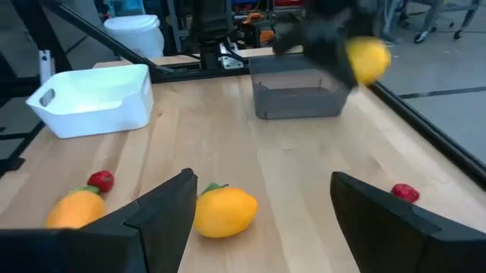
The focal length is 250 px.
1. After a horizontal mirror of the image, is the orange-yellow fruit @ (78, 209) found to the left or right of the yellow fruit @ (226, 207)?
right
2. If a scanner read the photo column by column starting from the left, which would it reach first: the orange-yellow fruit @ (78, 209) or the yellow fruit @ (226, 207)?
the orange-yellow fruit
